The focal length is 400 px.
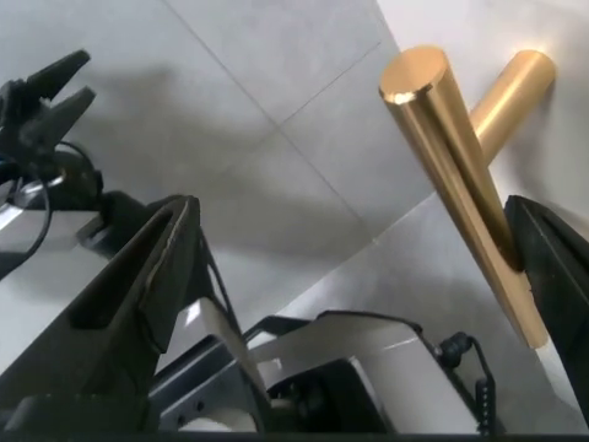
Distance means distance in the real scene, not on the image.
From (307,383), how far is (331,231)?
1.063 ft

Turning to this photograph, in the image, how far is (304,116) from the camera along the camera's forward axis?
626mm

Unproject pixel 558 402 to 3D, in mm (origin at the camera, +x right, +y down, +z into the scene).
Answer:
(378, 259, 541)

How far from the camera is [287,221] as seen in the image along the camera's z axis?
2.539 ft

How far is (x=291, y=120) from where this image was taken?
0.63 meters

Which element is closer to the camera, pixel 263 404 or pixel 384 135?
pixel 263 404

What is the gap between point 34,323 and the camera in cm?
76.7

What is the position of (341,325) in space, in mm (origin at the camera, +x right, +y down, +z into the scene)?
(75, 163, 618)

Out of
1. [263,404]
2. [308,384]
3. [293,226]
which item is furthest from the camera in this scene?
[293,226]

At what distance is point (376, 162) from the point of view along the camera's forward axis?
0.72m

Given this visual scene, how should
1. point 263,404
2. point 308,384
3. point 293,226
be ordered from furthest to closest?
1. point 293,226
2. point 308,384
3. point 263,404

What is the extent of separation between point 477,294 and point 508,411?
0.619 feet

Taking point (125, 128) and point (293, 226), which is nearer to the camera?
point (125, 128)

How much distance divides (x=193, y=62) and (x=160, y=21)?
0.06 m

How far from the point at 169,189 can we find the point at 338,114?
0.980 feet

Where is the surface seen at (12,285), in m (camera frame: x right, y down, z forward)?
(-0.468, 0.108, 0.702)

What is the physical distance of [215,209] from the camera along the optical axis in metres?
0.72

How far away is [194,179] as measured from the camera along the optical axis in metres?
0.67

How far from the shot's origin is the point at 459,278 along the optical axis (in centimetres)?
70.7

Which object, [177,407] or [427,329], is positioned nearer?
[177,407]

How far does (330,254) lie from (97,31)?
1.869ft

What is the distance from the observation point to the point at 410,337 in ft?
1.80

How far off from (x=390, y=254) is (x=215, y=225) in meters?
0.36
